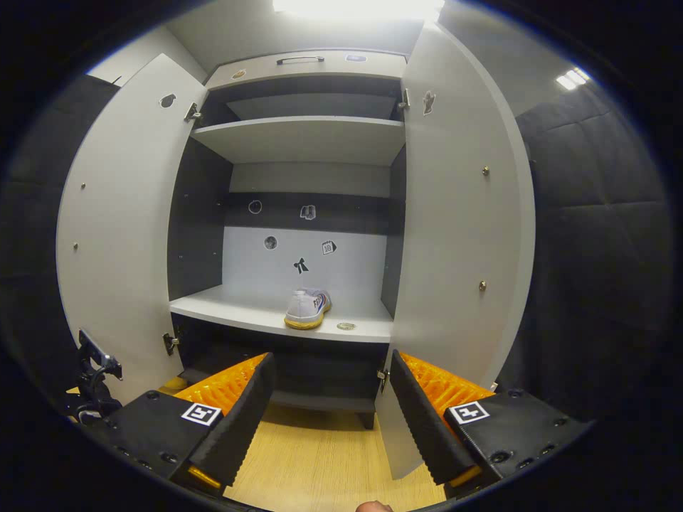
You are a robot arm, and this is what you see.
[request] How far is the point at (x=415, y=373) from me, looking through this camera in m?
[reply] 0.111 metres
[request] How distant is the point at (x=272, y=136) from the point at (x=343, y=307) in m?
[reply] 0.492 metres
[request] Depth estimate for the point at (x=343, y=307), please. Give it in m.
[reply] 0.534 metres
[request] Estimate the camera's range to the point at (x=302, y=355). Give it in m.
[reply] 0.568 metres
